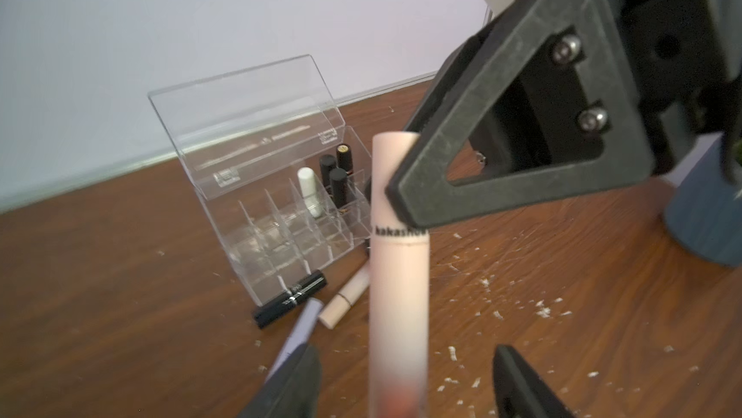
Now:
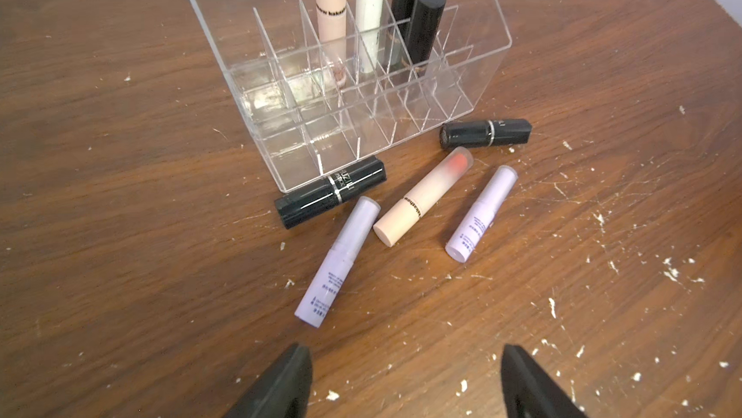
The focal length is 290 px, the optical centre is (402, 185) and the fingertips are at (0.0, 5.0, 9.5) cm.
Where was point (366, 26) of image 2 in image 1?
[306, 194]
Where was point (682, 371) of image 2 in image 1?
[560, 385]
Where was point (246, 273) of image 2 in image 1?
[233, 366]
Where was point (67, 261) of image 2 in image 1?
[116, 379]
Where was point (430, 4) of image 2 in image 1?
[337, 177]
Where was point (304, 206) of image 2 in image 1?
[271, 311]
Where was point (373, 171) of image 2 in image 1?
[316, 280]
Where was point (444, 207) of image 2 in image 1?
[370, 295]
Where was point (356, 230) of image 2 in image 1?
[306, 322]
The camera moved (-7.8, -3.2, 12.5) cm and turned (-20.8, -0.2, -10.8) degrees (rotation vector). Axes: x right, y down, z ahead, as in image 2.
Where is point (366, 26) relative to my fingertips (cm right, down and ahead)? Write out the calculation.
Same point in image 1: (306, 194)
Lens distortion: small
With the camera's turn undone = (306, 194) rotated by (20.8, 0.2, 10.8) degrees = (311, 66)
Shift in x = 311 - 366 = -55 px
Pixels from centre = 311 - 402 = -91 px
Depth = (focal length * move right - pixels from centre * move ahead) / shift = (290 * (-7.8) - (-91) * 12.5) / (-55) = (-2262 - (-1137.5)) / (-55) = -1124.5 / (-55) = 20.4 cm
Right of the camera ~ -2.5 cm
Down from the camera ~ -10.5 cm
From the fingertips = (right, down, depth) - fingertips = (-2.5, -10.5, 20.4) - (0.0, 5.0, 9.5) = (-2.5, -15.5, 10.9) cm
Would the fingertips close on that exact spot? no
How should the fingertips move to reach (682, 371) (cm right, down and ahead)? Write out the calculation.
Same point in image 1: (560, 385)
Lens distortion: small
With the camera's turn undone = (560, 385) rotated by (20.8, 0.2, 10.8) degrees = (510, 277)
Shift in x = 510 - 682 = -172 px
Pixels from centre = 510 - 402 = 108 px
Depth = (focal length * move right - pixels from centre * move ahead) / shift = (290 * (-7.8) - 108 * 12.5) / (-172) = (-2262 - 1350) / (-172) = -3612 / (-172) = 21.0 cm
Right of the camera ~ 20.5 cm
Down from the camera ~ 12.6 cm
From the fingertips = (right, down, depth) - fingertips = (20.5, 12.6, 21.0) - (0.0, 5.0, 9.5) = (20.5, 7.6, 11.5) cm
Would the fingertips close on that exact spot? no
